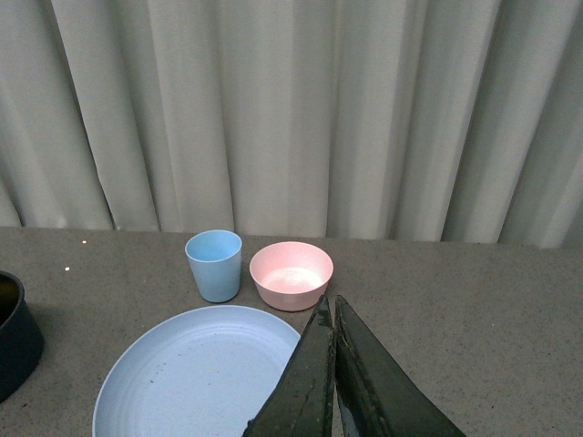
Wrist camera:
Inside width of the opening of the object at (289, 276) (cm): 11.4
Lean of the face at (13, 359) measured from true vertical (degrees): 6
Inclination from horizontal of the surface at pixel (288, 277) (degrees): 7
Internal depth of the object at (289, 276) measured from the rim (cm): 4.3
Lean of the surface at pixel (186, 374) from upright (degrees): 88
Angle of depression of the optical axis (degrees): 30
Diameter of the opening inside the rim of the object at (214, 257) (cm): 7.4
